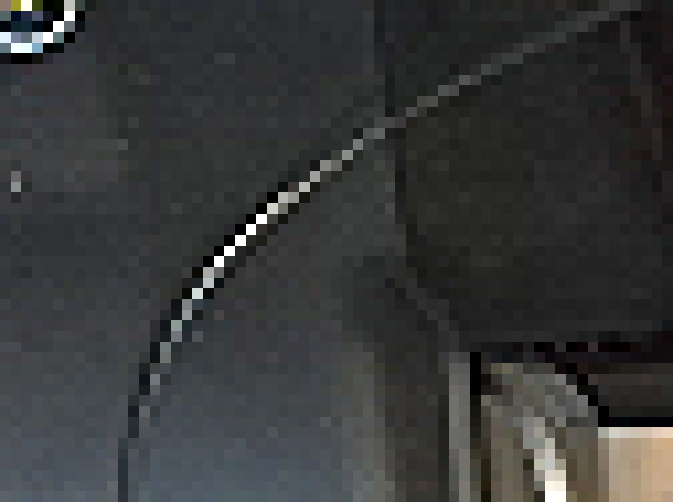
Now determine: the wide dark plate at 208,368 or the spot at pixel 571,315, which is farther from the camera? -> the spot at pixel 571,315
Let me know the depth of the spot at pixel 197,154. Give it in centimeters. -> 44.0 centimeters
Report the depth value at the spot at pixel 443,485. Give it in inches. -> 16.1 inches
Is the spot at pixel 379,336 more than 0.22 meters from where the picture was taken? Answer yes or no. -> yes
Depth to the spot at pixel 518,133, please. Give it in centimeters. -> 54.3 centimeters
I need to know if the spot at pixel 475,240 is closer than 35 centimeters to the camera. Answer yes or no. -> no
